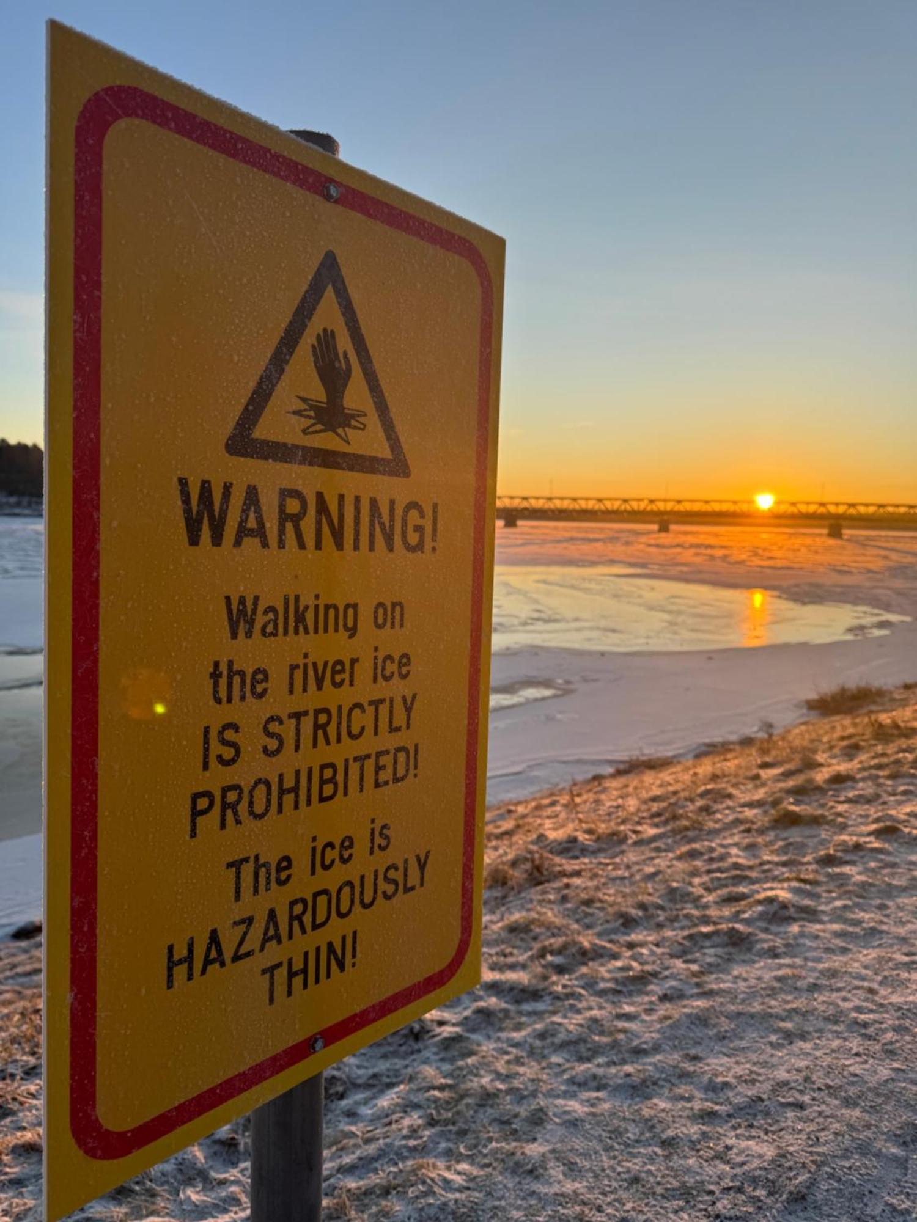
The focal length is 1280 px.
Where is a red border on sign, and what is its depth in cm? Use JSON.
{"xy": [84, 591], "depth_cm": 68.8}
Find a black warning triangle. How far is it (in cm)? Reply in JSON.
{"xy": [331, 385], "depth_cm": 80.2}
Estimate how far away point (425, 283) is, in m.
0.880
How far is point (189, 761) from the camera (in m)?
0.741
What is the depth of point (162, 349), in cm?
71.3
